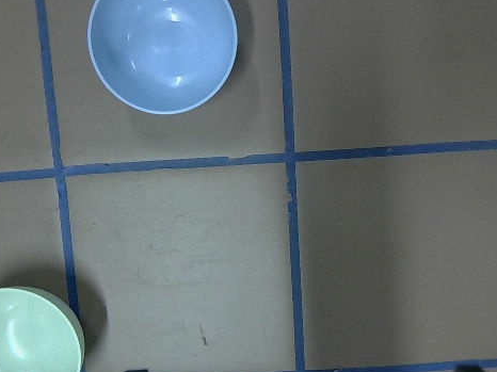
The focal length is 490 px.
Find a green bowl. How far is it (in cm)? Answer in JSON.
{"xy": [14, 343], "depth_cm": 53.3}
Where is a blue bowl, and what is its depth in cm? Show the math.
Location: (163, 33)
Edges: (87, 36), (237, 36)
Size in pixels = 237 - 87 = 150 px
Actual size ≈ 13.5 cm
Distance = focal length × actual size / size in pixels = 490 × 13.5 / 150 = 44.1 cm
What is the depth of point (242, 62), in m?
0.501
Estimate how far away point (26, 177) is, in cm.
51.9
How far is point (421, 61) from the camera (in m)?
0.500
